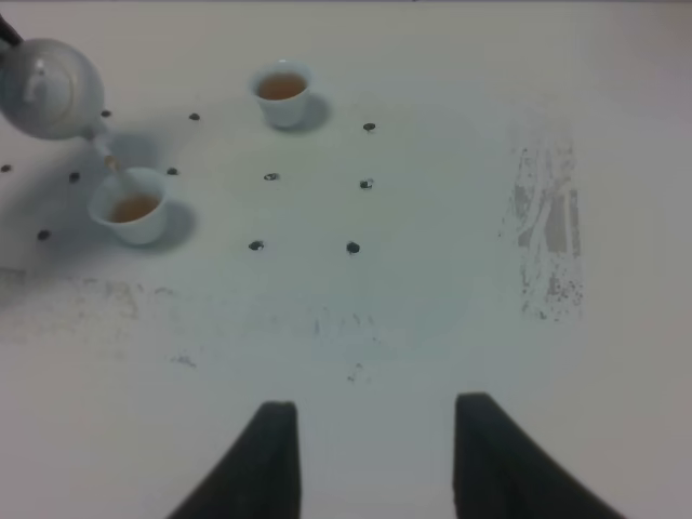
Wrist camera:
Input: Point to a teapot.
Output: x=50, y=87
